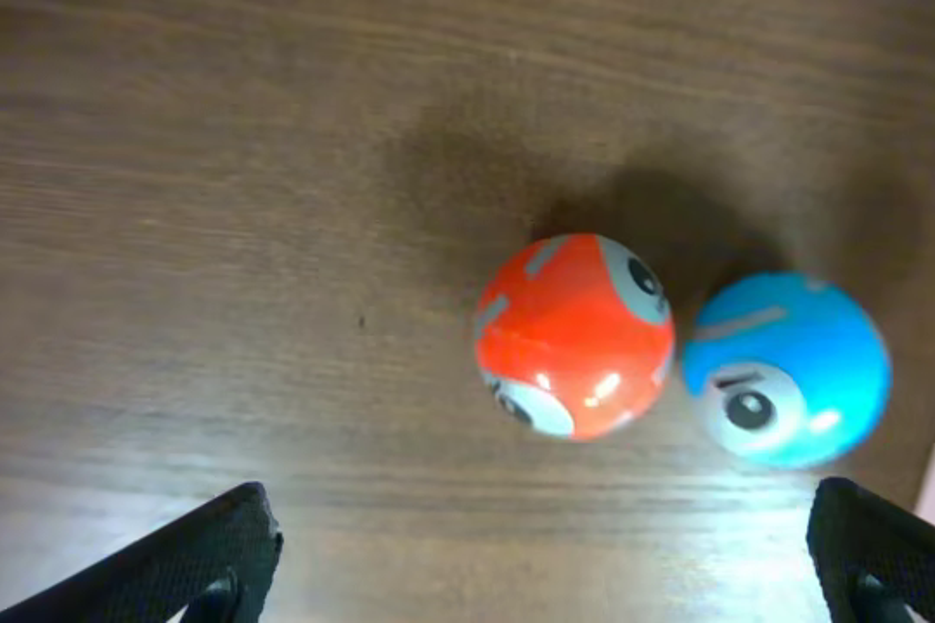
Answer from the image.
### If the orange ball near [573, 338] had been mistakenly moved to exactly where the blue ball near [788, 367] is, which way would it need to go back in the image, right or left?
Left

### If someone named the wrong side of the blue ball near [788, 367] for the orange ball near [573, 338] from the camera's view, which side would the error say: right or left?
Right

